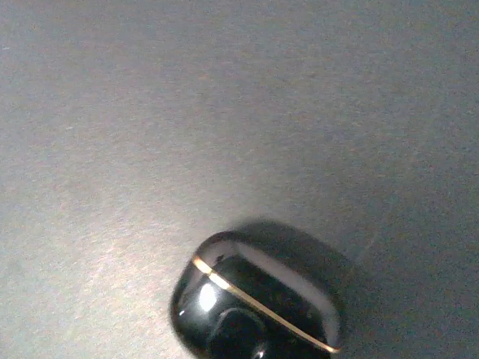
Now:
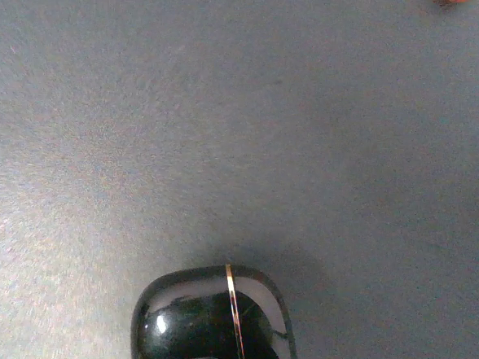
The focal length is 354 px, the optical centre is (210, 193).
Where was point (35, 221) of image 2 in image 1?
[115, 273]
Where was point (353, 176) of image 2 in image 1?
[428, 157]
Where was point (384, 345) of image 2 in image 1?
out of view
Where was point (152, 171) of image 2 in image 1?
[201, 206]
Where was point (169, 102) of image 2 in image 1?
[201, 135]
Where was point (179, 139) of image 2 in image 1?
[219, 168]
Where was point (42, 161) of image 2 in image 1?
[110, 219]
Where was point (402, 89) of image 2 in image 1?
[476, 29]
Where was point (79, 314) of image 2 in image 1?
[168, 352]
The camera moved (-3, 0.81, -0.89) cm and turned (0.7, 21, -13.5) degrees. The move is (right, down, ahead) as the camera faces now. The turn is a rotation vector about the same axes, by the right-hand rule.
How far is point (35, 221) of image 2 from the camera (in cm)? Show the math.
Match in image 1: (115, 273)
Lens distortion: small
Corrected for the turn = (115, 273) rotated by (-0.7, -21, 13.5) degrees = (-69, 248)
Parallax in x = -69 − 35 = -104 px
Pixels from centre = -69 − 210 = -279 px
Depth = (focal length × move right − pixels from centre × move ahead) ÷ parallax = (354 × (-3) − (-279) × (-0.89)) ÷ (-104) = (-1062 − 248.31) ÷ (-104) = -1310.31 ÷ (-104) = 12.6 cm
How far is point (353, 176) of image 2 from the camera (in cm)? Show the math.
Match in image 1: (428, 157)
Lens distortion: small
Corrected for the turn = (428, 157) rotated by (-0.7, -21, 13.5) degrees = (279, 197)
Parallax in x = 279 − 353 = -74 px
Pixels from centre = 279 − 210 = 69 px
Depth = (focal length × move right − pixels from centre × move ahead) ÷ parallax = (354 × (-3) − 69 × (-0.89)) ÷ (-74) = (-1062 − (-61.41)) ÷ (-74) = -1000.59 ÷ (-74) = 13.5 cm
